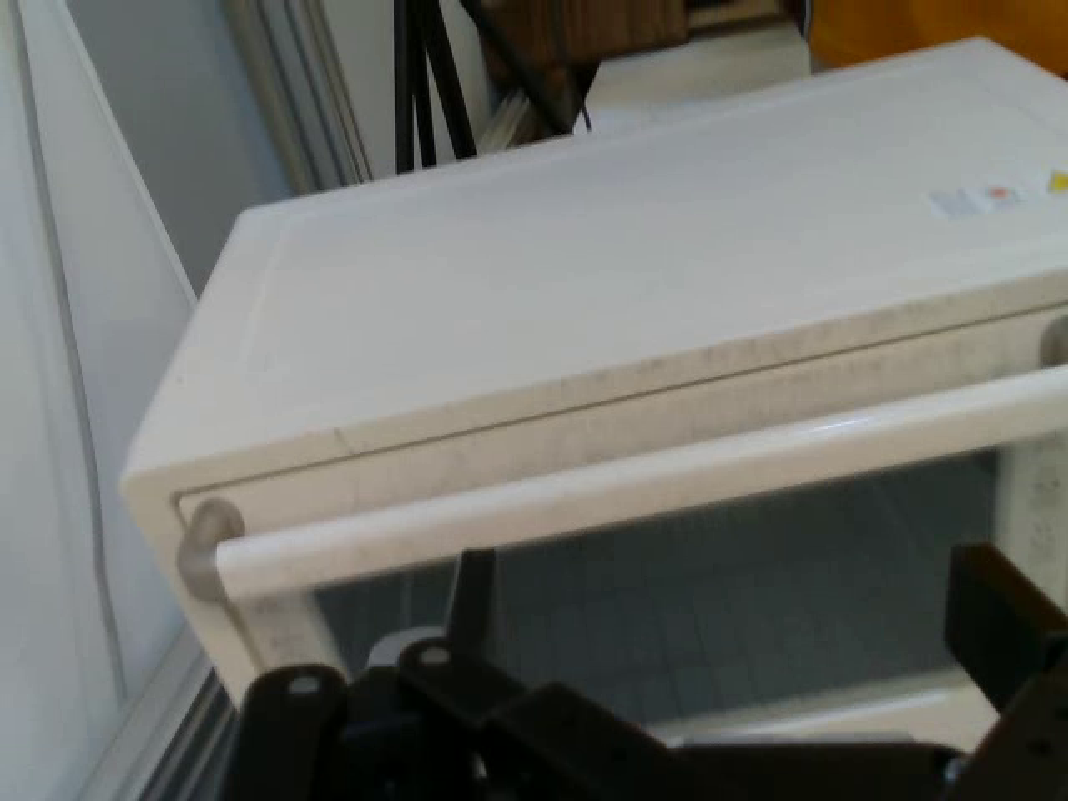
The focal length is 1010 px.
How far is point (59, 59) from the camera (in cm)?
81.5
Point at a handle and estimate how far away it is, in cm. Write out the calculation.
Location: (970, 418)
Opposite edges: (639, 455), (651, 514)
Size in pixels = sqrt((651 - 639)^2 + (514 - 455)^2) = 60 px
Actual size ≈ 2.3 cm
Depth = focal length * actual size / size in pixels = 1010 * 2.3 / 60 = 38.7 cm
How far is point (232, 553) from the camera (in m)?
0.40
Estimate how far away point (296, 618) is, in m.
0.48
